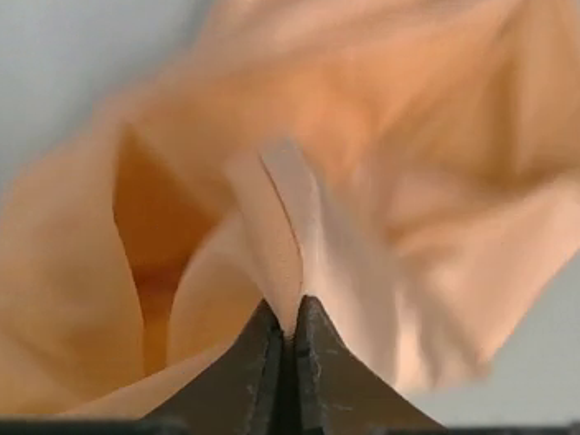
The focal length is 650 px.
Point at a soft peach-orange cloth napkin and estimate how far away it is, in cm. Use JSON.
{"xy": [386, 134], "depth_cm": 29.0}
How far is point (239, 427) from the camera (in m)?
0.077
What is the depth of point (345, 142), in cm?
28.4
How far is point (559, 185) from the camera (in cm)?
28.3
